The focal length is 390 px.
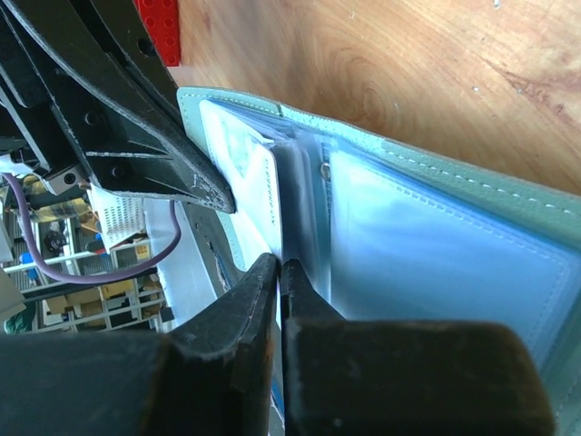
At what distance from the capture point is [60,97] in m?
0.172

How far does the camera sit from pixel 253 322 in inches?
3.38

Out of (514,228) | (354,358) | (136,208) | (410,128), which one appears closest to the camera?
(354,358)

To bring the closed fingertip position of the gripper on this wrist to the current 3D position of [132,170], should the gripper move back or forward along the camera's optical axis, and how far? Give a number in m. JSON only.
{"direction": "forward", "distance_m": 0.054}

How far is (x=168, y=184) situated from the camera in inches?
7.68

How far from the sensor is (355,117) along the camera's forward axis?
0.150 meters

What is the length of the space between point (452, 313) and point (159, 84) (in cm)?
15.1

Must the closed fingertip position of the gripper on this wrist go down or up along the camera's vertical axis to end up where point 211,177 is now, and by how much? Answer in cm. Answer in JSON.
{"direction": "up", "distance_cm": 3.5}

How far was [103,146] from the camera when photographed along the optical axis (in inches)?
7.50

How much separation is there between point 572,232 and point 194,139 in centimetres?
13.9

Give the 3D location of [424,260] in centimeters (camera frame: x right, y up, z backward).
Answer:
(3.5, -1.1, -10.0)

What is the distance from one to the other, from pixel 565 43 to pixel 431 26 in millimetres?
39

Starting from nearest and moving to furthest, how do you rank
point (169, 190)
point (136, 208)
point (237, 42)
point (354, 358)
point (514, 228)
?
1. point (354, 358)
2. point (514, 228)
3. point (169, 190)
4. point (237, 42)
5. point (136, 208)

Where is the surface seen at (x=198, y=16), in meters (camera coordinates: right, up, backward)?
(-0.072, 0.158, -0.304)

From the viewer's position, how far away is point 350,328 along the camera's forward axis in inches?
1.35

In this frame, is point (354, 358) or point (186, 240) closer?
point (354, 358)

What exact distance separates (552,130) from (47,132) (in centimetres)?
20.3

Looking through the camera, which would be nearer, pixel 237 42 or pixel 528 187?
pixel 528 187

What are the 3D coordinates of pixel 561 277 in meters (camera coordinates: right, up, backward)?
(0.053, -0.012, -0.074)

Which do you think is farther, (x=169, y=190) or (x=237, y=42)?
(x=237, y=42)

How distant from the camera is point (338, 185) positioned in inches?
4.60

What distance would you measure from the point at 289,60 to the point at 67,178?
127 mm

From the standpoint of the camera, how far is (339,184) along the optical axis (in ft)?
0.380

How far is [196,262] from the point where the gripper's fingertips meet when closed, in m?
0.342

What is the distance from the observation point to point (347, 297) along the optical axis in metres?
0.131

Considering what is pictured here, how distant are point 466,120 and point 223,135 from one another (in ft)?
0.278

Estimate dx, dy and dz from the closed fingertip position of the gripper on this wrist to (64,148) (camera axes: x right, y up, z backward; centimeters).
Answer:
(-10.8, 5.2, -4.4)
